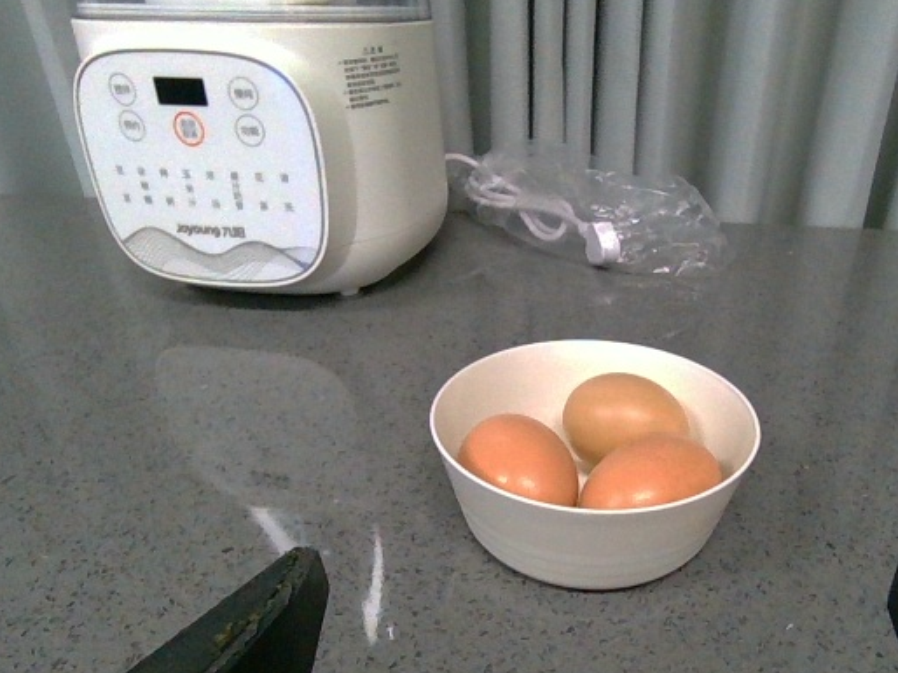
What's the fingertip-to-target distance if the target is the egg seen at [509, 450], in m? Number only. 0.143
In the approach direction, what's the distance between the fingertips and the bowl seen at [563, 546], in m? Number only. 0.092
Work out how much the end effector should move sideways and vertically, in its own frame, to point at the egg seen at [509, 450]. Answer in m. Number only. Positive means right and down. [-0.019, 0.062]
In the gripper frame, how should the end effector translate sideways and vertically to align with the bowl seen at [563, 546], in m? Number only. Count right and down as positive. [-0.001, 0.075]
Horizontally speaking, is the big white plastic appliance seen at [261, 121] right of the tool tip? no
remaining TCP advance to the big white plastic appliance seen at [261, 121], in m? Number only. 0.325
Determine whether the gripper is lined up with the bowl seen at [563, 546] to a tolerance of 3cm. no
